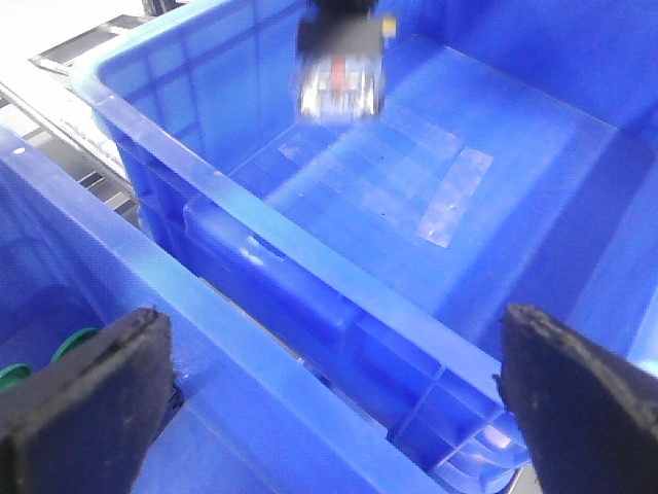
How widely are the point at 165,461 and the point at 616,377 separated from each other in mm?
308

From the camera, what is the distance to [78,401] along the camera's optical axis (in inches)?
2.79

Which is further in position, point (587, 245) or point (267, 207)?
point (587, 245)

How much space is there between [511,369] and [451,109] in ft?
1.570

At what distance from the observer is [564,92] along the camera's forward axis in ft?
1.806

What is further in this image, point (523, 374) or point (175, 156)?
point (175, 156)

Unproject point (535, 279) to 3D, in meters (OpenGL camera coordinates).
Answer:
(0.170, -0.046, -0.419)

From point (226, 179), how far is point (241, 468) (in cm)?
19.0

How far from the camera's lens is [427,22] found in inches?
23.74

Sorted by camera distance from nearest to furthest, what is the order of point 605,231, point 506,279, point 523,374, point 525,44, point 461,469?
point 523,374 < point 461,469 < point 506,279 < point 605,231 < point 525,44

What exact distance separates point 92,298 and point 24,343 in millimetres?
69

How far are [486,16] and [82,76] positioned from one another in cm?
43.3

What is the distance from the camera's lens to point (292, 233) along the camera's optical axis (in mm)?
220

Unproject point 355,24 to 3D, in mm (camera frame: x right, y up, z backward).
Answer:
(10, 77, -195)

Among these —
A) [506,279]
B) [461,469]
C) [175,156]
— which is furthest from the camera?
[506,279]

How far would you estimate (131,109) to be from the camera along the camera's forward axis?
26.8 cm

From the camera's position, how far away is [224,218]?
0.802 ft

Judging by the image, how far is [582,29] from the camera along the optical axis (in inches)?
19.64

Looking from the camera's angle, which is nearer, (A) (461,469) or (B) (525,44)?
(A) (461,469)

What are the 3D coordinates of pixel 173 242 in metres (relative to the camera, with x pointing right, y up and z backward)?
(-0.107, -0.012, -0.345)

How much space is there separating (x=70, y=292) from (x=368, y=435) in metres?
0.265

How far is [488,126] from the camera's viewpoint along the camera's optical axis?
531 millimetres

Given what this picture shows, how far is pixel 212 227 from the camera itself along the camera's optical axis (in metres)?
0.244
